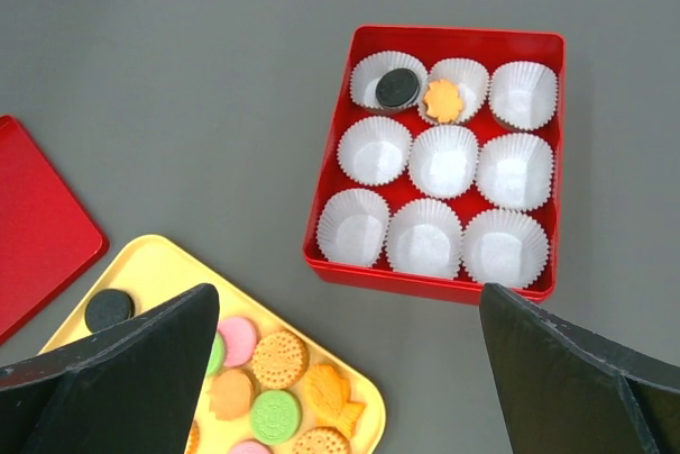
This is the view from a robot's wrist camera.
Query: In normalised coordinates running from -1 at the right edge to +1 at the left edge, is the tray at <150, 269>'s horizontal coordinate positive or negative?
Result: positive
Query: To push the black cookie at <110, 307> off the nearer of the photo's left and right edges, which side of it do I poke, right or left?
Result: right
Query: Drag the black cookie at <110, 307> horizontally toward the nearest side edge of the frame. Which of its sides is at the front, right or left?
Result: left
